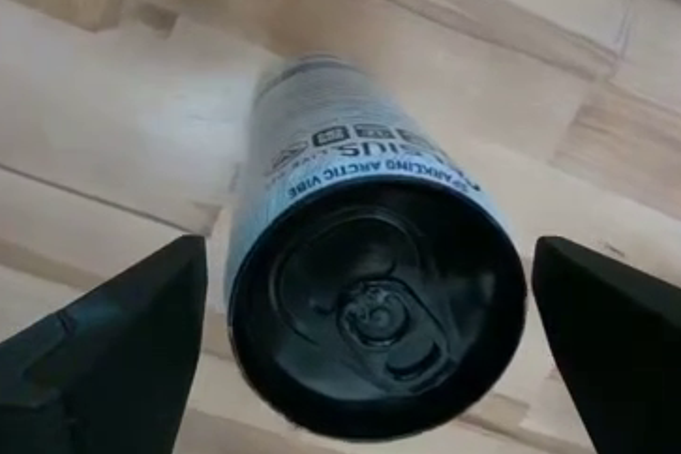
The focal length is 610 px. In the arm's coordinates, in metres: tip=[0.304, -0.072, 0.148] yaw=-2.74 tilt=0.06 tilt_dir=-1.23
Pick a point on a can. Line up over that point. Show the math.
Can: at (376, 291)
Spot straight below the gripper: (387, 267)
Error right in the picture ≈ -0.002 m
Error up in the picture ≈ -0.005 m
Picture right, in the arm's axes = (cos(yaw), sin(yaw)) = (cos(-2.74), sin(-2.74)) = (-0.920, -0.391)
Picture up, in the arm's axes = (-sin(yaw), cos(yaw)) = (0.391, -0.920)
Move = error right × picture right + error up × picture up = -0.002 × (-0.920, -0.391) + (-0.005) × (0.391, -0.920) = (0.000, 0.005) m
Goal = tip + move = (0.304, -0.072) + (0.000, 0.005) = (0.304, -0.067) m
Distance to move = √(0.000² + 0.005²) = 0.005 m
Lined up before the move (within 0.02 m)? 0.005 < 0.02, so yes
